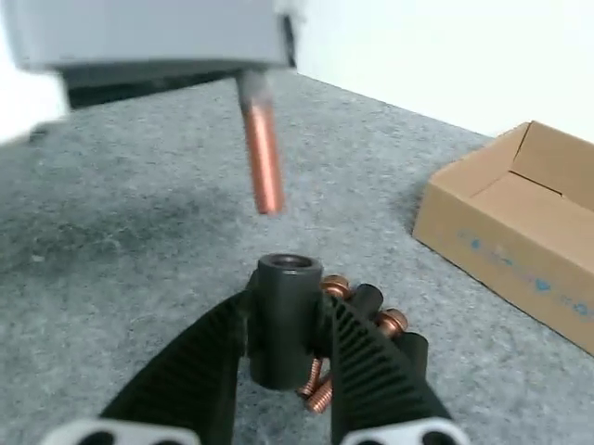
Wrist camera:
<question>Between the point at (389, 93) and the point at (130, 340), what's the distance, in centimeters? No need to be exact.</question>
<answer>38 cm</answer>
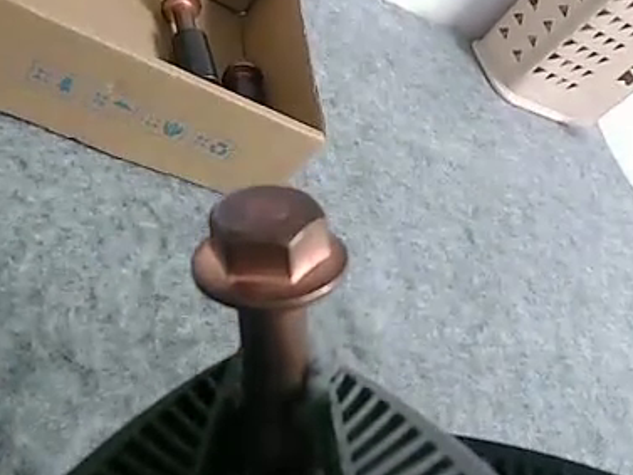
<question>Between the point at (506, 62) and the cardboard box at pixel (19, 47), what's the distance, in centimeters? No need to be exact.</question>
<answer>44 cm</answer>
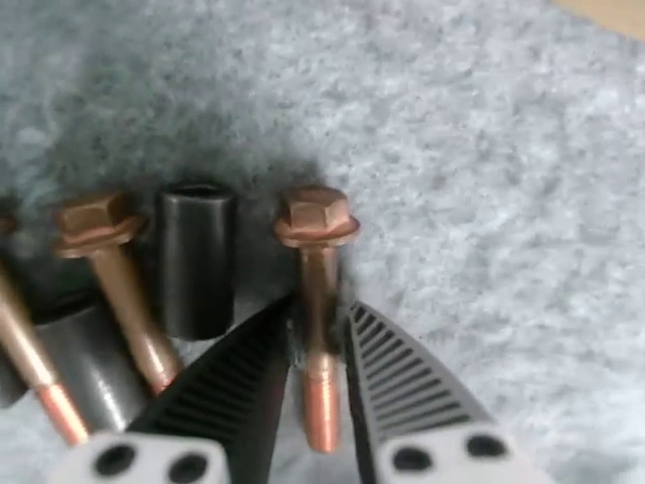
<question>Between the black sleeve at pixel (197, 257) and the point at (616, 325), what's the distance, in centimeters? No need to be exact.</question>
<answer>10 cm</answer>
